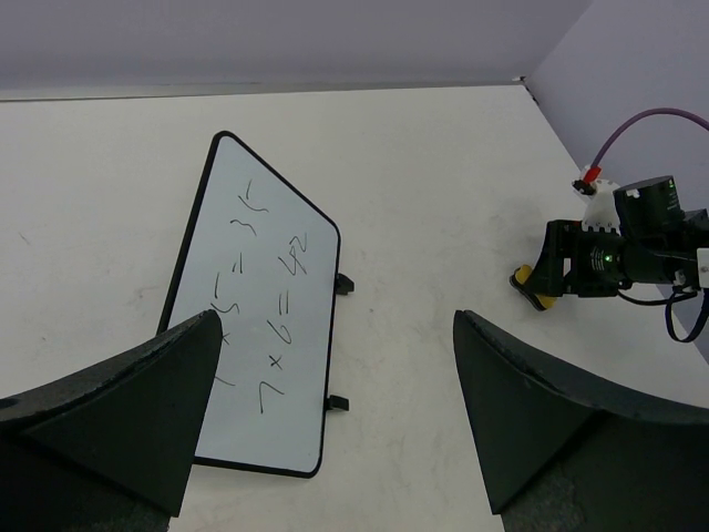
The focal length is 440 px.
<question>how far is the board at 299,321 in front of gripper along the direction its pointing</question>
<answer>16.6 centimetres</answer>
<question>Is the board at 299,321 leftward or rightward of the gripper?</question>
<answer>left</answer>
